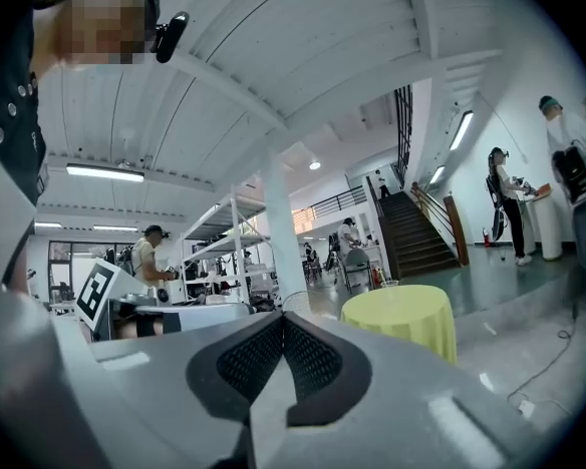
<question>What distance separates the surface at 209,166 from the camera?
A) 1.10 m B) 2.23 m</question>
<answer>B</answer>
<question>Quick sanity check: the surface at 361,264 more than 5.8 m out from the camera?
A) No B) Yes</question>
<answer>A</answer>
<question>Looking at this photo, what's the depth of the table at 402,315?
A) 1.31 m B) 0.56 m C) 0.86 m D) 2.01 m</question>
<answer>B</answer>
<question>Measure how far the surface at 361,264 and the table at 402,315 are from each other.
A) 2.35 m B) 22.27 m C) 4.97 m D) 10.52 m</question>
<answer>A</answer>
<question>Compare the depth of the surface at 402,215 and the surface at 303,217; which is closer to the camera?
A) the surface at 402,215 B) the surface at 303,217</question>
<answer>A</answer>
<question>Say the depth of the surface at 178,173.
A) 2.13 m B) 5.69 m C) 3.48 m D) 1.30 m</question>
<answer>A</answer>
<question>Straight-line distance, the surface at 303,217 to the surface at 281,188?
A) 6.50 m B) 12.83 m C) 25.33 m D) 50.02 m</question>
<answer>A</answer>
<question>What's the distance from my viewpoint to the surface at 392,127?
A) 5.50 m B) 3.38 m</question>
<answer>A</answer>
